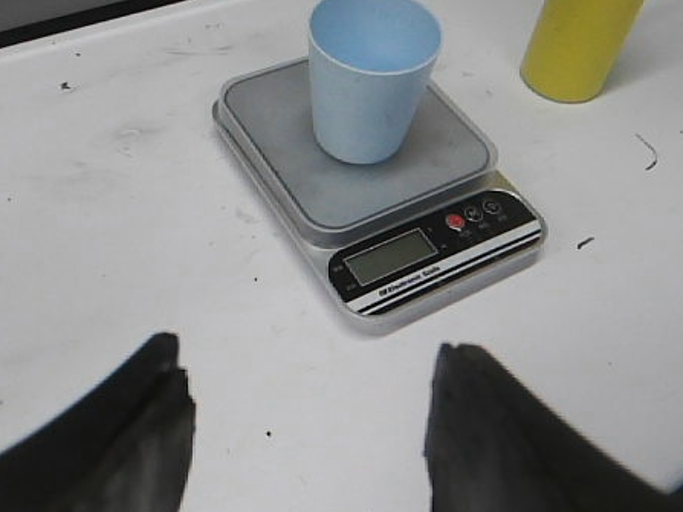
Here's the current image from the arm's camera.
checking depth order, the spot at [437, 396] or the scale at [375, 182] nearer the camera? The spot at [437, 396]
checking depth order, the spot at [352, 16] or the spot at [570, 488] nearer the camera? The spot at [570, 488]
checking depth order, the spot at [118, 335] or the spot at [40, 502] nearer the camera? The spot at [40, 502]
